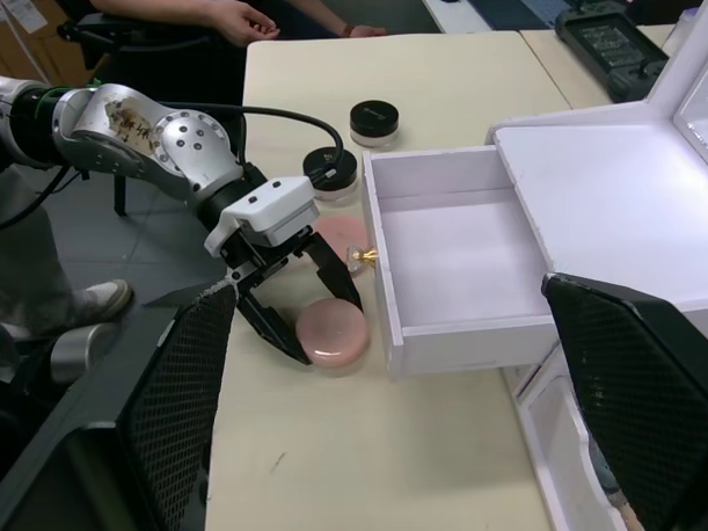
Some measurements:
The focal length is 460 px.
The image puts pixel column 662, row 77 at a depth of 30.4 cm.
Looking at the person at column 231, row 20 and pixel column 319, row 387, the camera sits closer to pixel column 319, row 387.
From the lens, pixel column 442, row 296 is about 28.5 cm away.
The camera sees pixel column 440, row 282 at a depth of 29.1 cm.
